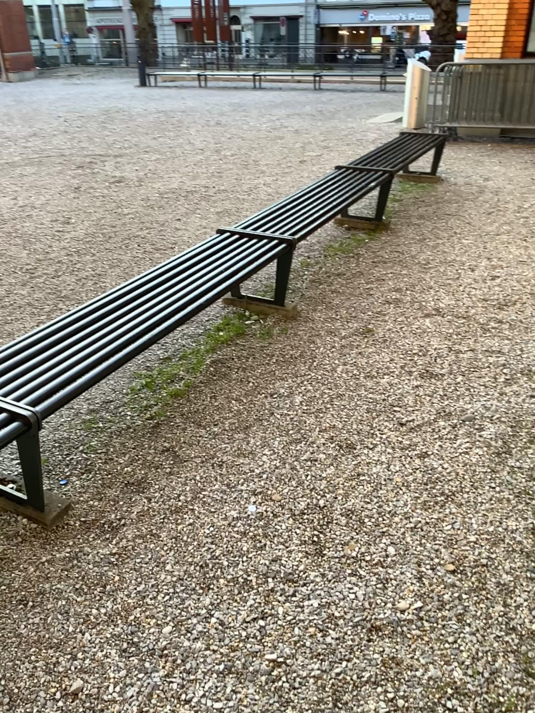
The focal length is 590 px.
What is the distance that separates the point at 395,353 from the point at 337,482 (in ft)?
3.70

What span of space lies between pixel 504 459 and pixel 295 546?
983mm

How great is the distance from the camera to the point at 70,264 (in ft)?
14.7

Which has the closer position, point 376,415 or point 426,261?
point 376,415

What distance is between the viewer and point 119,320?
2.60m

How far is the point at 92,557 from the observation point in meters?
2.01

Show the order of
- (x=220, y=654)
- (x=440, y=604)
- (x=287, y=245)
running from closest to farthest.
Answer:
(x=220, y=654) → (x=440, y=604) → (x=287, y=245)

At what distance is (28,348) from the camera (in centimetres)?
235

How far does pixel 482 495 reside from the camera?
223cm

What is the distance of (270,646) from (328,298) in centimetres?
259

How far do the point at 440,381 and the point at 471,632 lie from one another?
144 centimetres

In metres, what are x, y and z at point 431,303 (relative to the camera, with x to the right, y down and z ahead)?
(1.08, -0.29, 3.82)

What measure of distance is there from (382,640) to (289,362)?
1673 millimetres

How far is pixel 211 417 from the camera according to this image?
2.73 meters

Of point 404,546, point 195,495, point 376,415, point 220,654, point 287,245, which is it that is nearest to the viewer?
point 220,654

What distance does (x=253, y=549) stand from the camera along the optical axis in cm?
202

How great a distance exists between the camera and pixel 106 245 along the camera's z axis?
15.6ft

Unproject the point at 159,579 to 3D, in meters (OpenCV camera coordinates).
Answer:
(-0.35, 0.75, 1.91)

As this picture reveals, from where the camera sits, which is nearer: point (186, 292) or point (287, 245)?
point (186, 292)

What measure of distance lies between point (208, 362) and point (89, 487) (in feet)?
3.53

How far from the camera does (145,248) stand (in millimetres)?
4723

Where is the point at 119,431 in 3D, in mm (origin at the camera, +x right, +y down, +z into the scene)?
(-662, 375, 2658)

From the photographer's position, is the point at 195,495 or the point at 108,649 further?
the point at 195,495
